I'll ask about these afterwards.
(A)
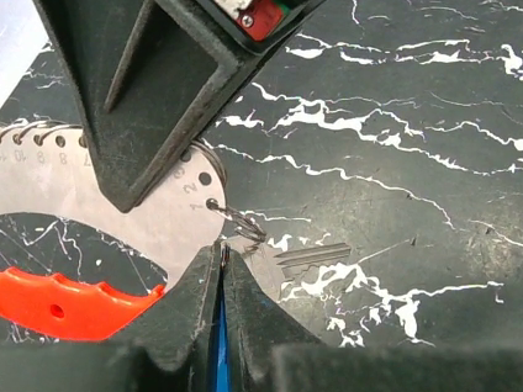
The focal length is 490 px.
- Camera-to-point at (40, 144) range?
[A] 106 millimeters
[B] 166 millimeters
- B
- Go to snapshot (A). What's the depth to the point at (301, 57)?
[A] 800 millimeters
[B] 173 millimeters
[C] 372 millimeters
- C
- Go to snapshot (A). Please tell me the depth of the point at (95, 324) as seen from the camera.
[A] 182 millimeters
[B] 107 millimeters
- A
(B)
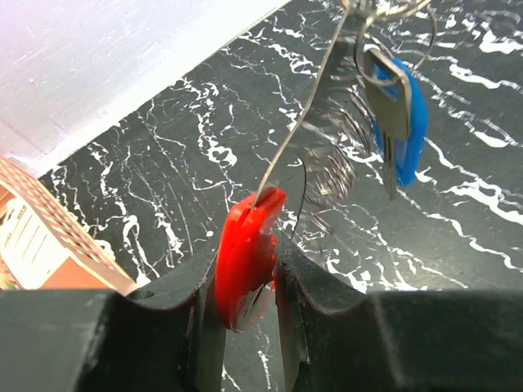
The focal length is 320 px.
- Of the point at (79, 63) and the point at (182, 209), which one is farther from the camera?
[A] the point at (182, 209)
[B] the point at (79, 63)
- B
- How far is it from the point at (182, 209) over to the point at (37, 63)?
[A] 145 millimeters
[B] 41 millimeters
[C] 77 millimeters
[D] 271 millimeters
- D
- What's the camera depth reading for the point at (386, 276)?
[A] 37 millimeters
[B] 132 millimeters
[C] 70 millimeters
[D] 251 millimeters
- D
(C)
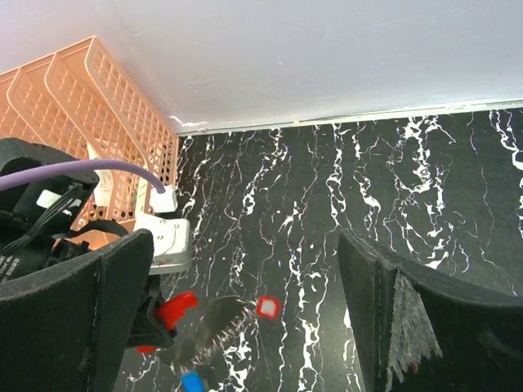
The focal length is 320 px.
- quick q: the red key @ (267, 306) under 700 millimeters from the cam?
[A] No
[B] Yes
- B
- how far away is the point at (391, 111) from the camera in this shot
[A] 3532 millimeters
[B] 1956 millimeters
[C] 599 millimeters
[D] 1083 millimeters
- C
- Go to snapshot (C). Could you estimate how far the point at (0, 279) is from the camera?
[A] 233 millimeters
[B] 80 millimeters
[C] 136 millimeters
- A
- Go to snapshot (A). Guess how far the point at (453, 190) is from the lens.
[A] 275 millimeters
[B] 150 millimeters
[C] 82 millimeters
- A
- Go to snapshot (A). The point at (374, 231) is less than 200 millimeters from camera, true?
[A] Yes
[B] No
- B
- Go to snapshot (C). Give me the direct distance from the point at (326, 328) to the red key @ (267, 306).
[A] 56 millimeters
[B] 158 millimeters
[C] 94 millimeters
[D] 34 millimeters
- C
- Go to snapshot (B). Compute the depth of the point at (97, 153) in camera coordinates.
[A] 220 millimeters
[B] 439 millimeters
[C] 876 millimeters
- B
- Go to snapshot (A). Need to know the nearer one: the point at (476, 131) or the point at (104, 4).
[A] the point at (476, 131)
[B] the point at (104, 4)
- B
